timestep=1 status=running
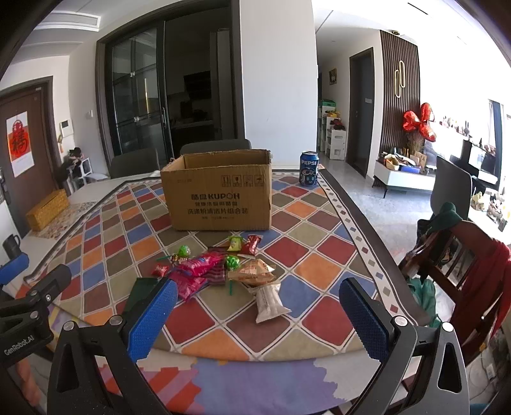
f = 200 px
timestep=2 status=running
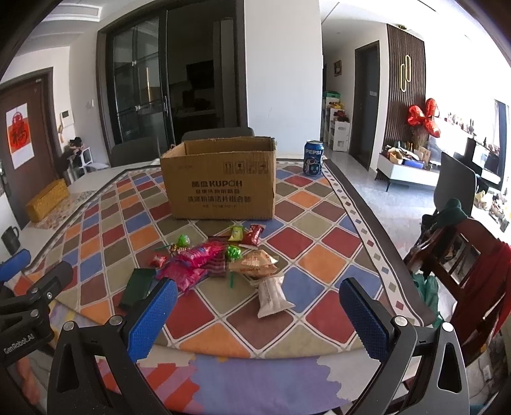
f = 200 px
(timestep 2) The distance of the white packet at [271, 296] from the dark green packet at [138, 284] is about 0.22 m.
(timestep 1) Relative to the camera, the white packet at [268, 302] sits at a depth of 0.26 m.
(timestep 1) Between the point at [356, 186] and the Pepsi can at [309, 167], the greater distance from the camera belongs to the point at [356, 186].
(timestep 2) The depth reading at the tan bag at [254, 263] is 0.27 m.
